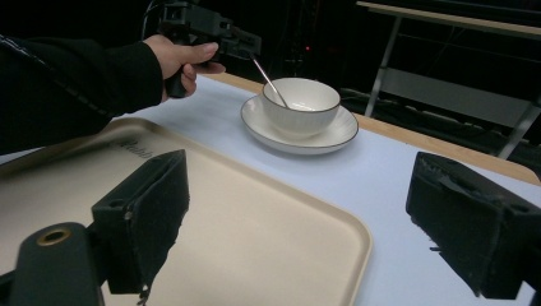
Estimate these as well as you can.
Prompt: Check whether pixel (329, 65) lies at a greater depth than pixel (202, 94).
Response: yes

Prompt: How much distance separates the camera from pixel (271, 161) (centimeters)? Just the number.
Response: 38.2

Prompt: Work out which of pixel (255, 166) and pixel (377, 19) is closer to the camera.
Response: pixel (255, 166)

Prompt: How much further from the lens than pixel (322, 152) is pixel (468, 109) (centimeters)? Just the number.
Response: 115.3

